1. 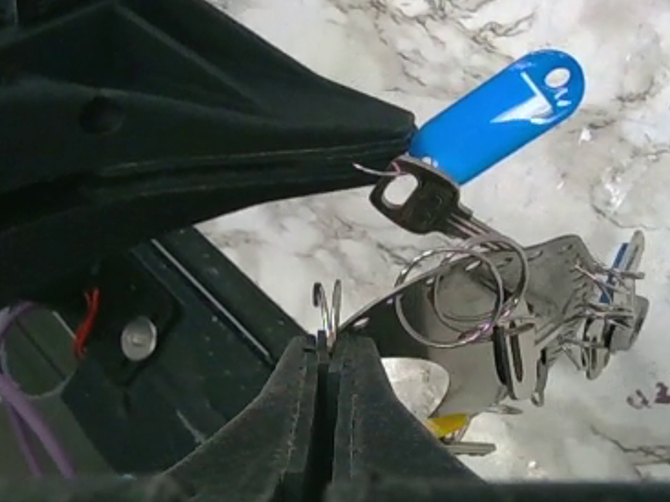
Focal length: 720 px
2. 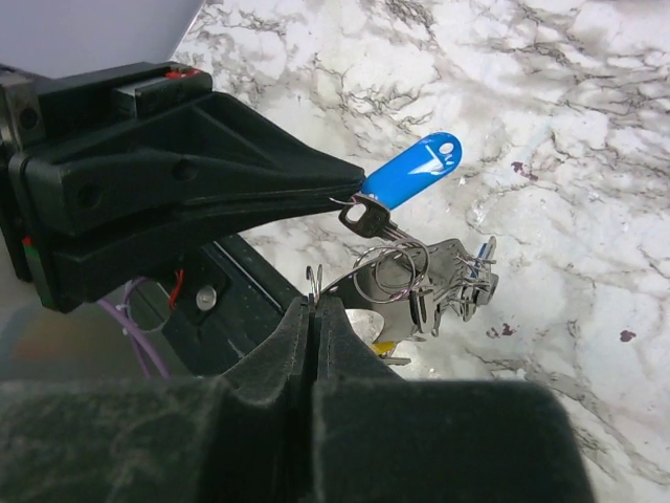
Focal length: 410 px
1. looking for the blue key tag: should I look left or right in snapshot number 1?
right
